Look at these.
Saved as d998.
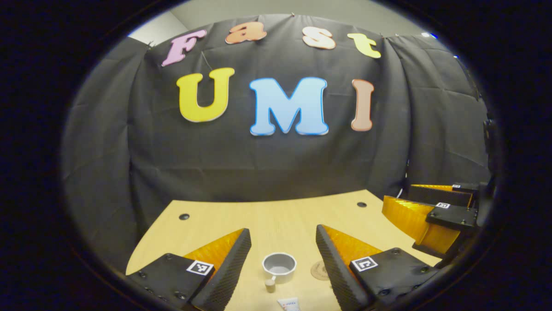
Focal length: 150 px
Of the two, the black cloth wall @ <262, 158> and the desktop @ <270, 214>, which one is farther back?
The black cloth wall.
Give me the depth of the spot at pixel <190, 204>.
Approximately 25.6 inches.
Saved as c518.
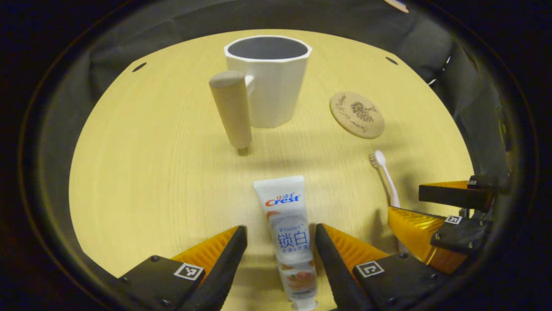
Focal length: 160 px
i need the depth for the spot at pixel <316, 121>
Approximately 8.3 inches.
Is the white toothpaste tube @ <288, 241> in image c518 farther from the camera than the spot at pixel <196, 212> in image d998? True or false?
False.
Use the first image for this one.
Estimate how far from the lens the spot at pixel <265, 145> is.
Approximately 28.5 inches.
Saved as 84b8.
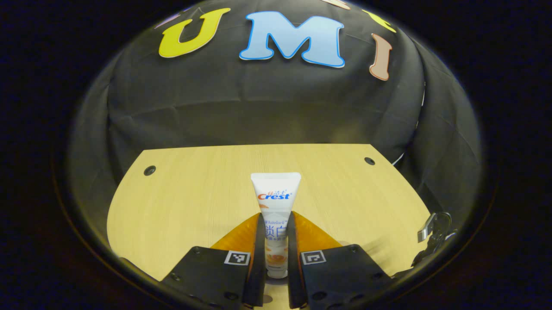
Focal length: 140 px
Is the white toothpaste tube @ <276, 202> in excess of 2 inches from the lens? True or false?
True.
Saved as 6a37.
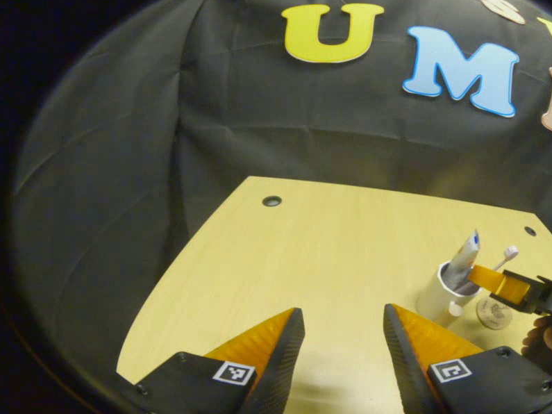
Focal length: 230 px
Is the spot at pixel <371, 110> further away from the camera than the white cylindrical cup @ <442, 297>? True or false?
True.
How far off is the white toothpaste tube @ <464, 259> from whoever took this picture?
Approximately 8.4 inches.
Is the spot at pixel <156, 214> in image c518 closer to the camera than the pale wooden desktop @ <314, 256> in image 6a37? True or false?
True.
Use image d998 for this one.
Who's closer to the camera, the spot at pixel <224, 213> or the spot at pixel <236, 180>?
The spot at pixel <224, 213>.
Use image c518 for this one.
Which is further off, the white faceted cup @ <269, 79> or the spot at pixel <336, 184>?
The spot at pixel <336, 184>.
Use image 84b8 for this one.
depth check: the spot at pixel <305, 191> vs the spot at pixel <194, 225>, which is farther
The spot at pixel <305, 191>.
